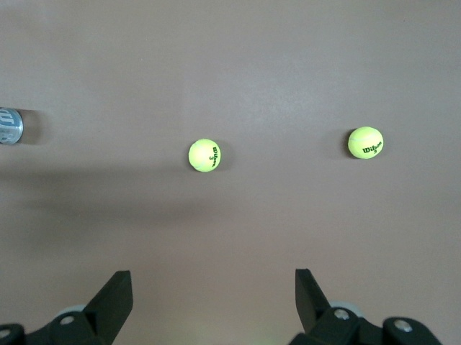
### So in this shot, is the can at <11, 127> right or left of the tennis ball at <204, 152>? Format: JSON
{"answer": "left"}

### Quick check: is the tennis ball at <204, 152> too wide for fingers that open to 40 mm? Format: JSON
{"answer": true}

